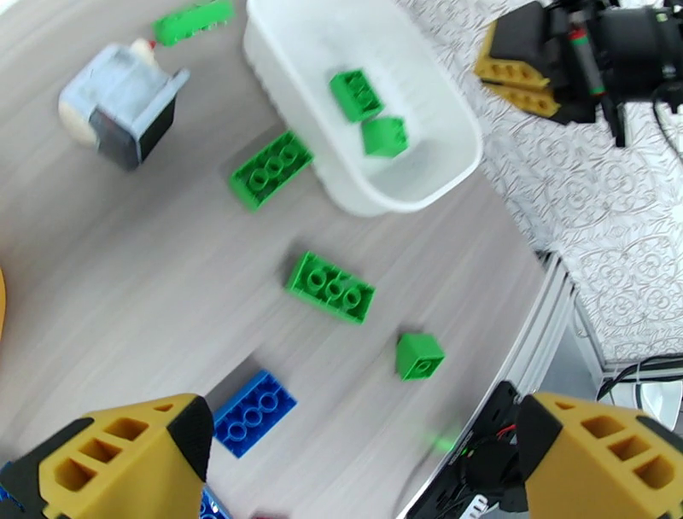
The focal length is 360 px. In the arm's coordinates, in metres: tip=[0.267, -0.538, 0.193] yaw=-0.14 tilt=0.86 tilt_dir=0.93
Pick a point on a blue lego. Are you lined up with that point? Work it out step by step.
Blue lego: pixel (259, 406)
Spot straight below the gripper: (235, 369)
Offset right in the image ≈ 0.012 m
Offset up in the image ≈ -0.023 m
Image right, in the arm's axes = (cos(yaw), sin(yaw)) = (cos(-0.14), sin(-0.14)) = (0.990, -0.140)
Image up, in the arm's axes = (-sin(yaw), cos(yaw)) = (0.140, 0.990)
Move = offset right × image right + offset up × image up = 0.012 × (0.990, -0.140) + (-0.023) × (0.140, 0.990) = (0.009, -0.024) m
New position = tip + move = (0.267, -0.538) + (0.009, -0.024) = (0.276, -0.562) m
Distance to move = √(0.009² + (-0.024)²) = 0.026 m
Lined up (within 0.02 m)? 0.026 ≥ 0.02, so no
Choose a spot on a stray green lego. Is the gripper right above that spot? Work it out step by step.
Stray green lego: pixel (321, 283)
Spot straight below the gripper: (235, 369)
Offset right in the image ≈ 0.056 m
Offset up in the image ≈ 0.066 m
Image right, in the arm's axes = (cos(yaw), sin(yaw)) = (cos(-0.14), sin(-0.14)) = (0.990, -0.140)
Image up, in the arm's axes = (-sin(yaw), cos(yaw)) = (0.140, 0.990)
Move = offset right × image right + offset up × image up = 0.056 × (0.990, -0.140) + 0.066 × (0.140, 0.990) = (0.065, 0.058) m
New position = tip + move = (0.267, -0.538) + (0.065, 0.058) = (0.332, -0.480) m
Distance to move = √(0.065² + 0.058²) = 0.087 m
Lined up (within 0.02 m)? 0.087 ≥ 0.02, so no
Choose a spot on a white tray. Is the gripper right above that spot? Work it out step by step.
White tray: pixel (300, 42)
Spot straight below the gripper: (235, 369)
Offset right in the image ≈ 0.028 m
Offset up in the image ≈ 0.306 m
Image right, in the arm's axes = (cos(yaw), sin(yaw)) = (cos(-0.14), sin(-0.14)) = (0.990, -0.140)
Image up, in the arm's axes = (-sin(yaw), cos(yaw)) = (0.140, 0.990)
Move = offset right × image right + offset up × image up = 0.028 × (0.990, -0.140) + 0.306 × (0.140, 0.990) = (0.071, 0.299) m
New position = tip + move = (0.267, -0.538) + (0.071, 0.299) = (0.338, -0.239) m
Distance to move = √(0.071² + 0.299²) = 0.307 m
Lined up (within 0.02 m)? 0.307 ≥ 0.02, so no
